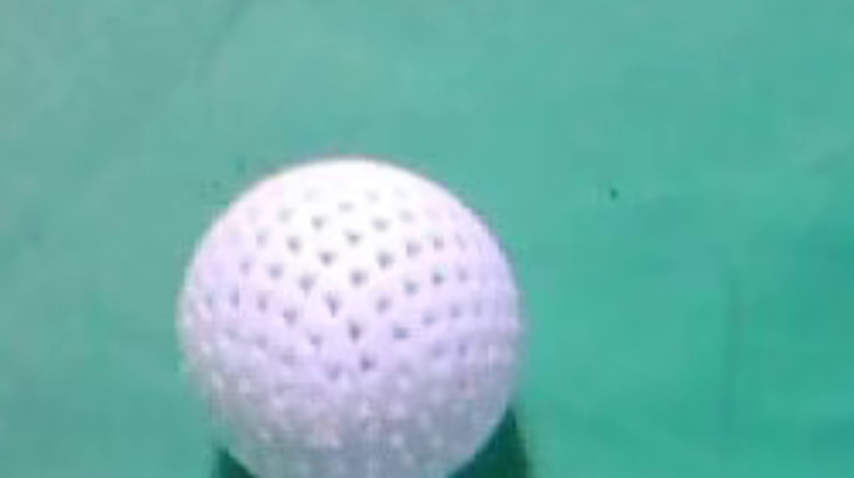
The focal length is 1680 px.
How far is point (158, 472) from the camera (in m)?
0.217
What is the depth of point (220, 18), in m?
0.231
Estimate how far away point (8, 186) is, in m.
0.223
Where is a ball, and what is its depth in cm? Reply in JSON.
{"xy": [350, 305], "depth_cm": 18.2}
